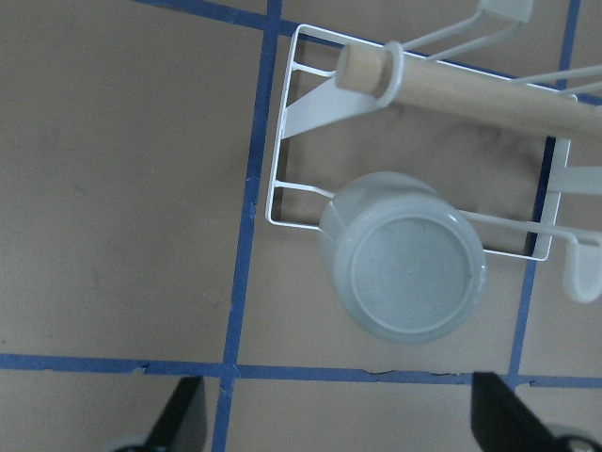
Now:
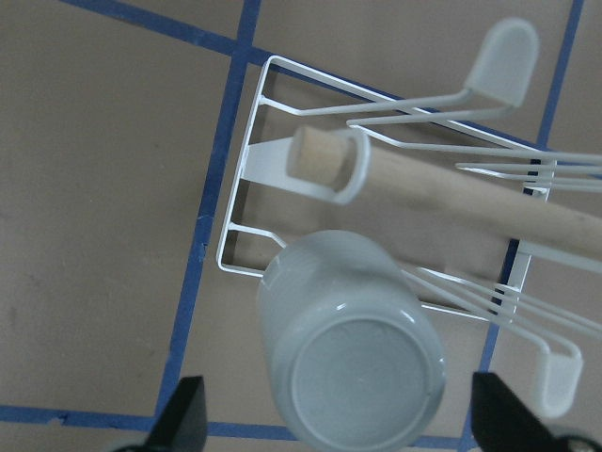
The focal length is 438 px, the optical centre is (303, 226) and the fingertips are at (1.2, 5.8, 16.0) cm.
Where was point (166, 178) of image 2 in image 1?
[215, 146]
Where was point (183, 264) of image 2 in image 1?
[237, 222]
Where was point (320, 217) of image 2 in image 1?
[357, 170]
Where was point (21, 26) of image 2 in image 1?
[82, 22]
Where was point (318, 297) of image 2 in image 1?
[366, 207]
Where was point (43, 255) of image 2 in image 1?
[116, 222]
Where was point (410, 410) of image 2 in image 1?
[456, 293]
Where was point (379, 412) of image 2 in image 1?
[429, 298]
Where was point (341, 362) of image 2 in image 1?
[391, 258]
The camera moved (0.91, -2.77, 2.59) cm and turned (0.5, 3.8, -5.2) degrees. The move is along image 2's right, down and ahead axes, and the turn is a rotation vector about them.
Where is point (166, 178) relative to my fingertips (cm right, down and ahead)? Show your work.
Same point in image 1: (215, 146)
Lens distortion: small
Without the rotation = (215, 146) rotated by (-0.5, -3.8, 5.2) degrees = (192, 140)
Shift in y = 140 - 178 = -38 px
Pixels from centre = 140 - 226 = -86 px
Depth = (focal length * move down - pixels from centre * move ahead) / shift = (438 * (-2.77) - (-86) * 2.59) / (-38) = (-1213.26 - (-222.74)) / (-38) = -990.52 / (-38) = 26.1 cm
Right of the camera = (x - centre x) * depth / focal length = (166 - 303) * 26.1 / 438 = -8.2 cm
Down from the camera = (y - centre y) * depth / focal length = (178 - 226) * 26.1 / 438 = -2.9 cm
From the fingertips = (right, down, depth) - fingertips = (-8.2, -2.9, 26.1) - (1.2, 5.8, 16.0) = (-9.4, -8.7, 10.1) cm
Between the fingers? no
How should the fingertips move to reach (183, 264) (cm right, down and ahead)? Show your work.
Same point in image 1: (237, 222)
Lens distortion: small
Without the rotation = (237, 222) rotated by (-0.5, -3.8, 5.2) degrees = (207, 218)
Shift in y = 218 - 264 = -46 px
Pixels from centre = 218 - 226 = -8 px
Depth = (focal length * move down - pixels from centre * move ahead) / shift = (438 * (-2.77) - (-8) * 2.59) / (-46) = (-1213.26 - (-20.72)) / (-46) = -1192.54 / (-46) = 25.9 cm
Right of the camera = (x - centre x) * depth / focal length = (183 - 303) * 25.9 / 438 = -7.1 cm
Down from the camera = (y - centre y) * depth / focal length = (264 - 226) * 25.9 / 438 = 2.2 cm
From the fingertips = (right, down, depth) - fingertips = (-7.1, 2.2, 25.9) - (1.2, 5.8, 16.0) = (-8.3, -3.6, 9.9) cm
Between the fingers? no
